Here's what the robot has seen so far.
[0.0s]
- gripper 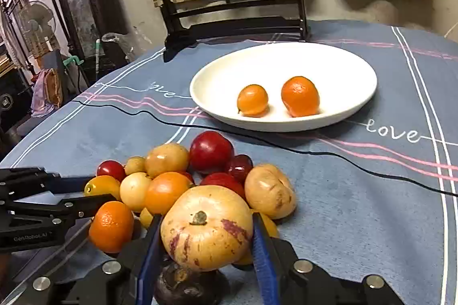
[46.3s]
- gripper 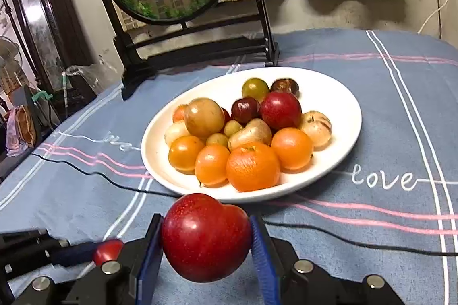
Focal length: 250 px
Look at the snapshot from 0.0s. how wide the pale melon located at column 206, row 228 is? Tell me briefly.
For the pale melon located at column 206, row 228, the width is 4.0 centimetres.
